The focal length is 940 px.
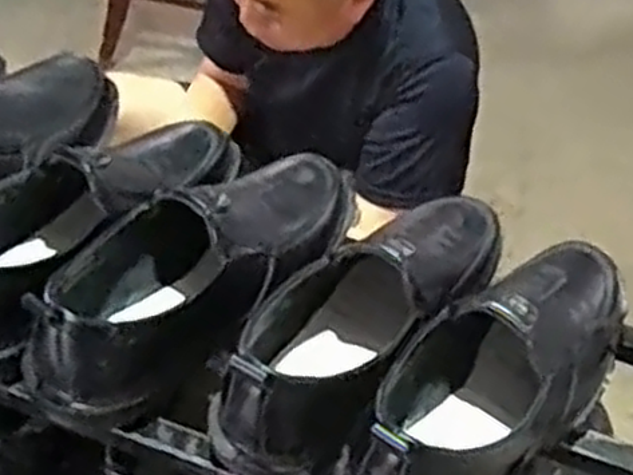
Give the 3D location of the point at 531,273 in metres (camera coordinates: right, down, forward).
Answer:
(0.145, 0.024, 0.624)

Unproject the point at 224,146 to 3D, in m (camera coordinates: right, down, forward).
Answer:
(-0.068, -0.067, 0.709)

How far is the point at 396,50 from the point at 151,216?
74.0cm

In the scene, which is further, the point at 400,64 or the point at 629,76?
the point at 629,76

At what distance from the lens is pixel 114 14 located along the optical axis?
238.7 cm

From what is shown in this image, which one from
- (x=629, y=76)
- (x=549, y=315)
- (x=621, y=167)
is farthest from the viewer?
(x=629, y=76)

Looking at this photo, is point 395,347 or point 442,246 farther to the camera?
point 442,246

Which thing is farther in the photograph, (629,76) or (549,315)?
(629,76)

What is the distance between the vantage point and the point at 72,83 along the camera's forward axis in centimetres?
75.9

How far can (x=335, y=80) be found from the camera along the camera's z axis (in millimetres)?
1384

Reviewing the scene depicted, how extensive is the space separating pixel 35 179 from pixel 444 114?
0.756 metres

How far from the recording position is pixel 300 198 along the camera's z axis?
667mm

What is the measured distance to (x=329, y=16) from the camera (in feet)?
3.807

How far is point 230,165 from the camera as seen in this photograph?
0.719 metres

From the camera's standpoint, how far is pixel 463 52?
125.6 centimetres

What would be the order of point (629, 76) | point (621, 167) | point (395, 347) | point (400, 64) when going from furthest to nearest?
point (629, 76) → point (621, 167) → point (400, 64) → point (395, 347)

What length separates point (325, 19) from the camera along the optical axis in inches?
45.61

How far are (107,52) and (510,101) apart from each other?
1.044m

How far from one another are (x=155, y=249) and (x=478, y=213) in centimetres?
22.3

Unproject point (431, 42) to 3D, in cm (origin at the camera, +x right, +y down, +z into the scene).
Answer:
(15.1, -25.4, 122.9)

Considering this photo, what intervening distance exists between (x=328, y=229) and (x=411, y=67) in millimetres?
631

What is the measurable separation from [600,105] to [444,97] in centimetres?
136.7

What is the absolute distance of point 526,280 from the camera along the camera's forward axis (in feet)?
2.035
